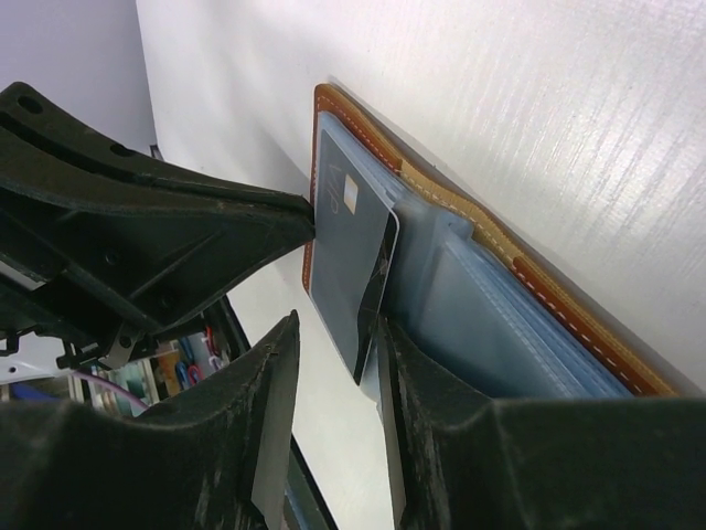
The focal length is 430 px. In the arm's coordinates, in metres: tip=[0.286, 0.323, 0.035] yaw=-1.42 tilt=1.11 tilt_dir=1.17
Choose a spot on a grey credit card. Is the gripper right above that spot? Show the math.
Grey credit card: pixel (356, 221)
Going straight down, the gripper lands at: (359, 318)
Gap right in the image ≈ -0.001 m
Gap up in the image ≈ 0.036 m
Image right, in the arm's axes = (cos(yaw), sin(yaw)) = (cos(-1.42), sin(-1.42)) = (0.150, -0.989)
Image up, in the arm's axes = (-sin(yaw), cos(yaw)) = (0.989, 0.150)
Move = gap right * image right + gap up * image up = -0.001 * (0.150, -0.989) + 0.036 * (0.989, 0.150) = (0.035, 0.006) m
New position = tip + move = (0.286, 0.323) + (0.035, 0.006) = (0.321, 0.329) m
Distance to move = sqrt(0.035^2 + 0.006^2) = 0.036 m
Lined up (within 0.02 m)? 0.036 >= 0.02, so no
